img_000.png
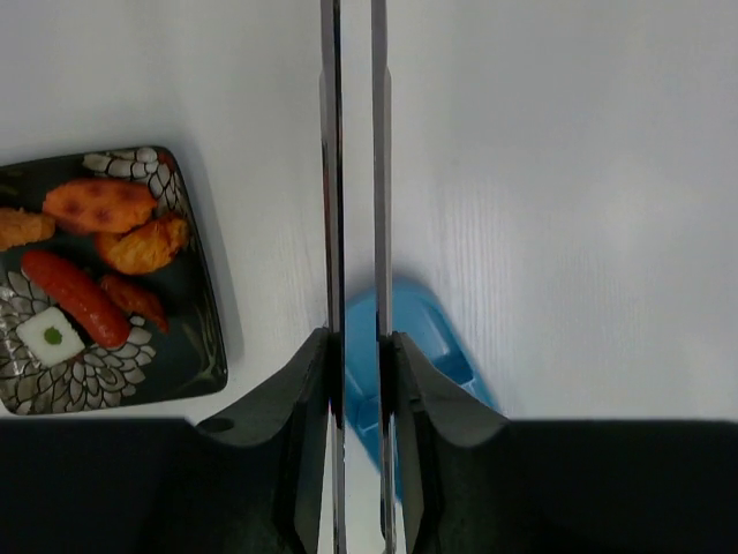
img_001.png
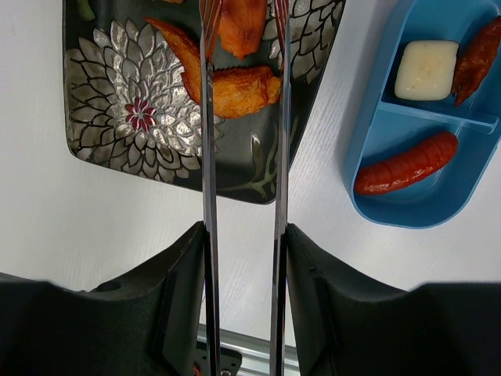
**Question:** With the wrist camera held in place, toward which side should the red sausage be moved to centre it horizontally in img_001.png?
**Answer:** left

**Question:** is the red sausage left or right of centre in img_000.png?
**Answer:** left

